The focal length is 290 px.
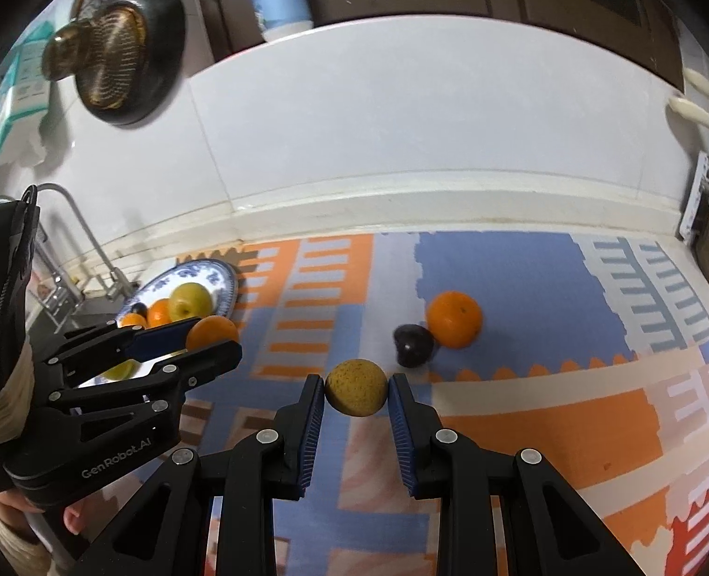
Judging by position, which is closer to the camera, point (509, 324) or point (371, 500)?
point (371, 500)

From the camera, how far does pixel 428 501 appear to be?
0.404ft

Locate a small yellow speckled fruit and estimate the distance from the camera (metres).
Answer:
(357, 387), 0.105 metres

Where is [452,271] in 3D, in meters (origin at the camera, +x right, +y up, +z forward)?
(0.092, 0.016, 0.258)

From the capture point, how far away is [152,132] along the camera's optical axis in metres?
0.281

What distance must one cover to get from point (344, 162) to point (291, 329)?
0.645ft

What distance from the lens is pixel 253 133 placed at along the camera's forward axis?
0.950 ft

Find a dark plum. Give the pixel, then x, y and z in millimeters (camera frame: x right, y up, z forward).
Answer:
(413, 344), at (39, -37, 182)

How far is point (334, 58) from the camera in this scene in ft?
0.736

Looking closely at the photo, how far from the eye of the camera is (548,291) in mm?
218

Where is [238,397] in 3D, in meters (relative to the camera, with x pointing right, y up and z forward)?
(-0.090, -0.083, 0.197)

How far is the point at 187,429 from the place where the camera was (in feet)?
0.587

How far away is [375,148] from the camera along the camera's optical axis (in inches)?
11.53

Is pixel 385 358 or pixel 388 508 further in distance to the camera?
pixel 385 358

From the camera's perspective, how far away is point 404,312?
0.766 ft

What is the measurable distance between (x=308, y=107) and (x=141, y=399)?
302 mm

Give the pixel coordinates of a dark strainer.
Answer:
(114, 54)

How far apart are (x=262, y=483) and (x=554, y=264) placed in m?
0.302

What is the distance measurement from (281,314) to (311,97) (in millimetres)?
230

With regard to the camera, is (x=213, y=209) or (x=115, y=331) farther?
(x=213, y=209)
